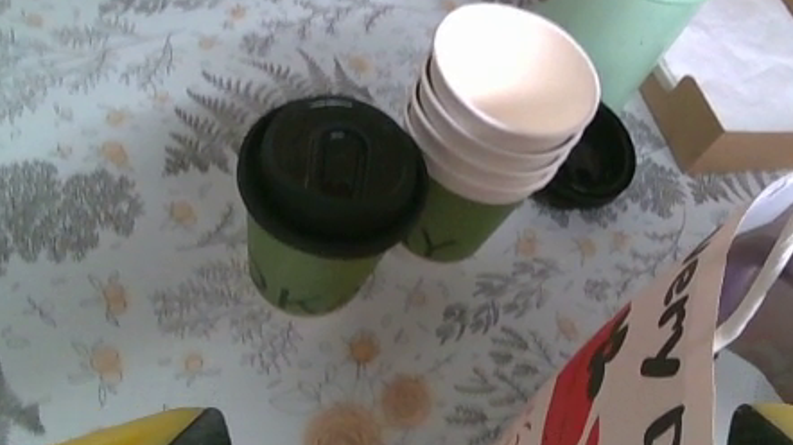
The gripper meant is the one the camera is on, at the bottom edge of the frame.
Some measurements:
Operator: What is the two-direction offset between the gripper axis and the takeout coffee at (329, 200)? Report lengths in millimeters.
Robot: Move the gripper 61 mm to the left and 65 mm down.
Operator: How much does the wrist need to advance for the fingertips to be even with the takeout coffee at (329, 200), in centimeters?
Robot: Around 19.6 cm forward.
